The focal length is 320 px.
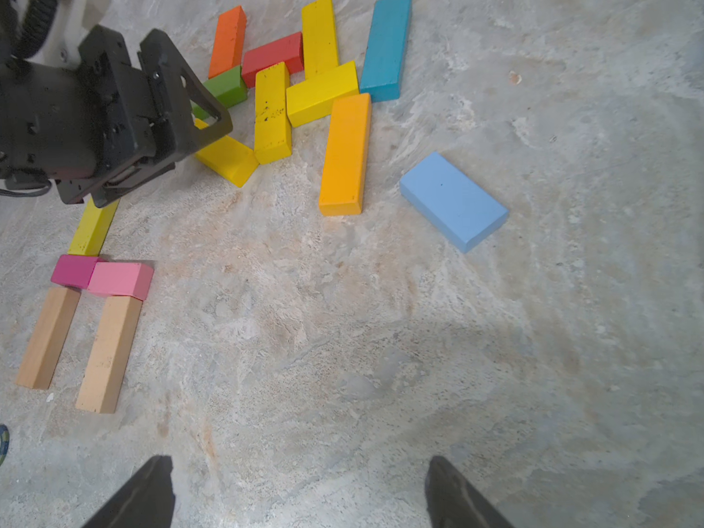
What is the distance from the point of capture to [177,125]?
0.19m

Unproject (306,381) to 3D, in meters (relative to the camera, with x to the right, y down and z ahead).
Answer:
(-0.031, 0.072, 0.206)

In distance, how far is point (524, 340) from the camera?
192mm

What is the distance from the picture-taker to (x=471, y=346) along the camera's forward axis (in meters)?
0.20

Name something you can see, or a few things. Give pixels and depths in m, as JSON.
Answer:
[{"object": "magenta short block", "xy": [75, 271], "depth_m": 0.275}, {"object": "yellow-green bar", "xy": [94, 226], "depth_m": 0.291}, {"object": "pink short block", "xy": [120, 279], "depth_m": 0.256}]

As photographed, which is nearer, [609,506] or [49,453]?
[609,506]

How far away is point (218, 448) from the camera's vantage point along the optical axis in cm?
20.1

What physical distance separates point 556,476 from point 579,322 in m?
0.07

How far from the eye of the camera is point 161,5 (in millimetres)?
447

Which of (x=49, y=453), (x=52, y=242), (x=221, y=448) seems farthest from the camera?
(x=52, y=242)

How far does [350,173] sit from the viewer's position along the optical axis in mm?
239

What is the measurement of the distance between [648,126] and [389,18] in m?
0.19

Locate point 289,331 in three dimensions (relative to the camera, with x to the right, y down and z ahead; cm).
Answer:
(-4.5, 4.5, 22.1)

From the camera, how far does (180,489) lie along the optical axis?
19.5 cm

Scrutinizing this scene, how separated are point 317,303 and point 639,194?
0.617 ft

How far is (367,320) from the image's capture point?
8.40 inches

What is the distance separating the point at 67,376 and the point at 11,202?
30.1 centimetres

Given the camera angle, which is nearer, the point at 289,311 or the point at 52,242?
the point at 289,311
